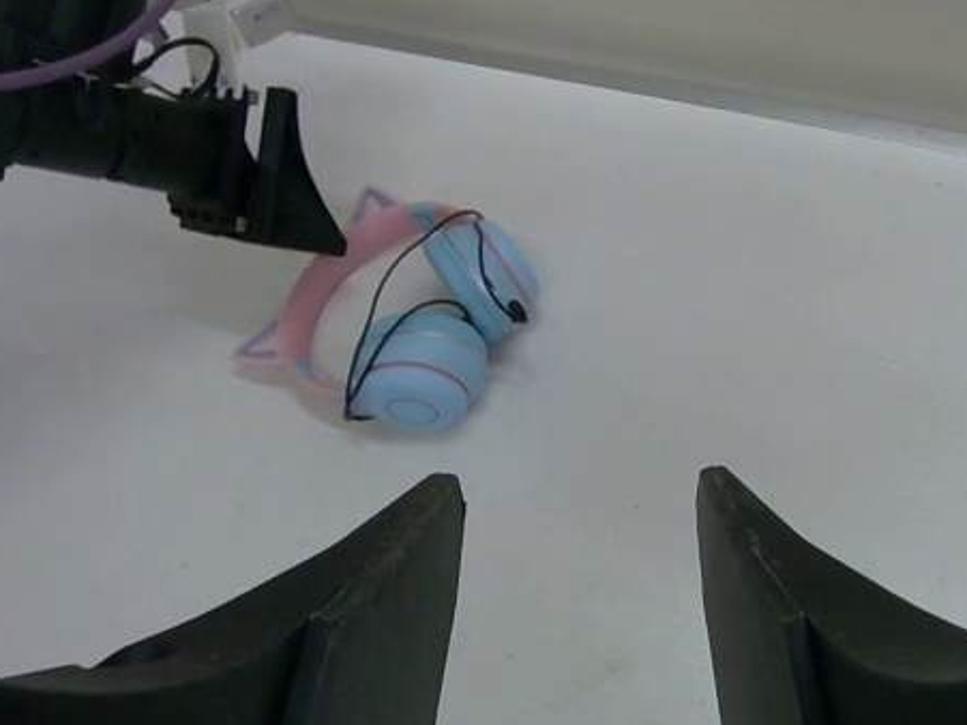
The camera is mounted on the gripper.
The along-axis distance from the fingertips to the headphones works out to 26.4 cm.
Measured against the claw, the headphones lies left.
